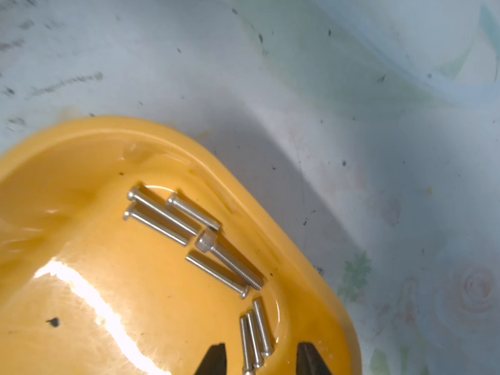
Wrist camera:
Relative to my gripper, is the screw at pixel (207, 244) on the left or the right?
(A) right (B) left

(B)

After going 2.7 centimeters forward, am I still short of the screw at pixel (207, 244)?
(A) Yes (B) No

(A)

